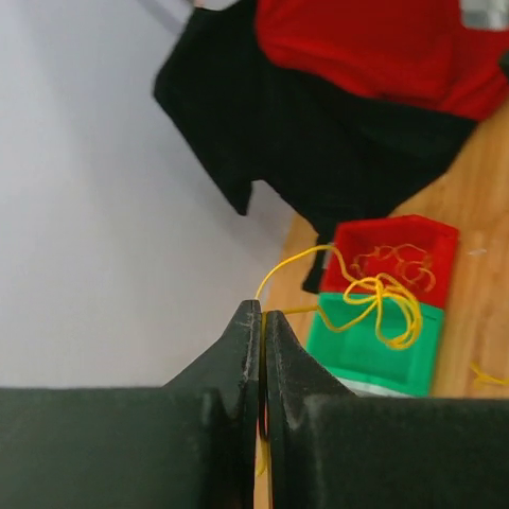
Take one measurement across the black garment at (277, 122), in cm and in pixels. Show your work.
Real span ≈ 43.7 cm
Edge pixels: (166, 62), (410, 195)
Apparent span = sqrt((410 - 166)^2 + (195 - 62)^2) = 278 px
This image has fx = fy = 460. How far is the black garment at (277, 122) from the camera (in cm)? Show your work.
Depth = focal length * real span / apparent span = 460 * 43.7 / 278 = 72.3 cm
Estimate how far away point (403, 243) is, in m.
0.72
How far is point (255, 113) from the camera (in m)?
0.69
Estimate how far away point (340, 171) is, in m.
0.76
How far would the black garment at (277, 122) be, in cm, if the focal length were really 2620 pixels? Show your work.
Depth = focal length * real span / apparent span = 2620 * 43.7 / 278 = 411.8 cm
